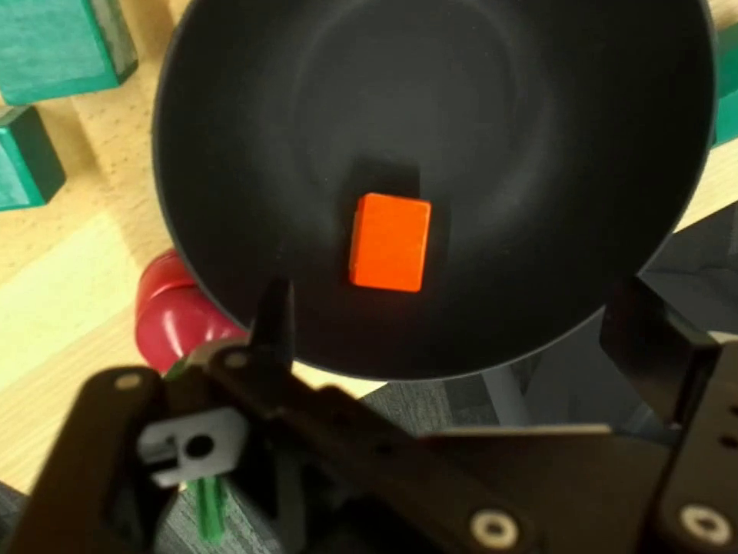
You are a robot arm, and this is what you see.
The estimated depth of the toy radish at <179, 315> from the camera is 21.9 centimeters.
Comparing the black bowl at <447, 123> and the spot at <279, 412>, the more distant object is the black bowl at <447, 123>.
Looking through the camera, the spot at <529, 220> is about 24.2 centimeters away.
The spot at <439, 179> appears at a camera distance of 24.4 centimeters.
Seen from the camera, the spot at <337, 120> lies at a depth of 22.7 centimeters.
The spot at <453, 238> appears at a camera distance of 25.1 centimeters.
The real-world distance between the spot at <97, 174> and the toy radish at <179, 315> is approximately 7.1 centimeters.
